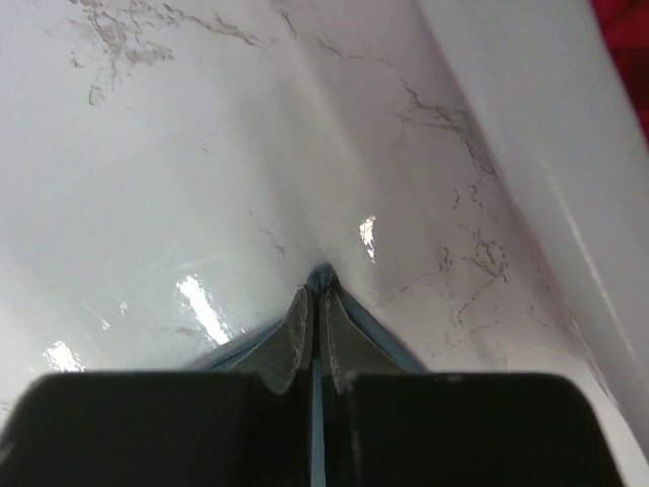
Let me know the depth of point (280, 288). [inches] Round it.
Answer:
Roughly 6 inches.
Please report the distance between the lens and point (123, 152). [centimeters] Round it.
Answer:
Looks like 14 centimeters.
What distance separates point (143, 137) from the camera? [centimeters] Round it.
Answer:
Around 14 centimeters.
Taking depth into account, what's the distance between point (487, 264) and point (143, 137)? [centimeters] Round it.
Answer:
roughly 14 centimeters
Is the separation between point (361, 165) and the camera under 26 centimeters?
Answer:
yes
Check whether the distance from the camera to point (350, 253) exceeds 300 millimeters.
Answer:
no
